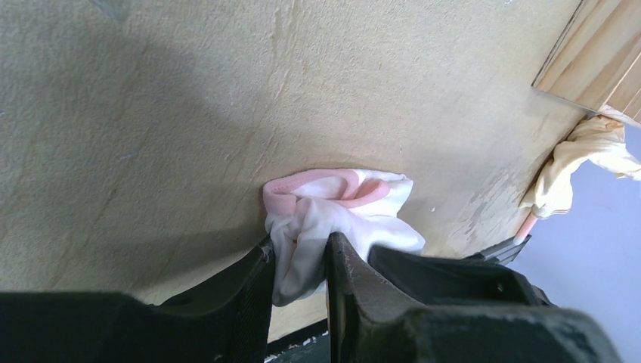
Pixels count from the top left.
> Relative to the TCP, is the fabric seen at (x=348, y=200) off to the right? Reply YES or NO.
YES
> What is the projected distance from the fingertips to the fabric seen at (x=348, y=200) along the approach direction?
Approximately 18 mm
